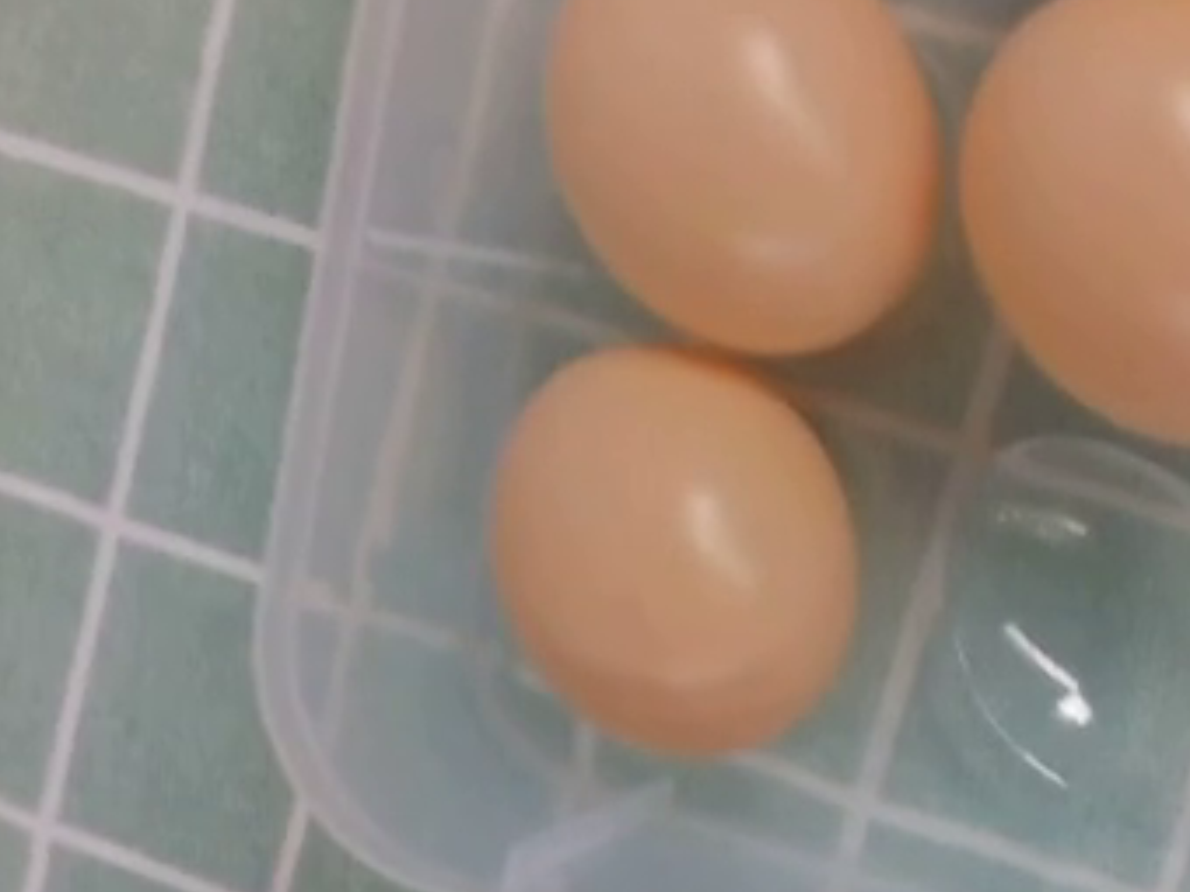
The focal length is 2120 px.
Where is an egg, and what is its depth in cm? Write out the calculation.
Location: (747, 155)
Opposite edges: (582, 231), (902, 31)
Apparent size = √((902 - 582)² + (231 - 31)²) = 377 px
True size ≈ 4.1 cm
Distance = focal length × true size / apparent size = 2120 × 4.1 / 377 = 23.1 cm
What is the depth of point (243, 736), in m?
0.295
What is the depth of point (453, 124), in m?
0.275
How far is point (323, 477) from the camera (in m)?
0.286
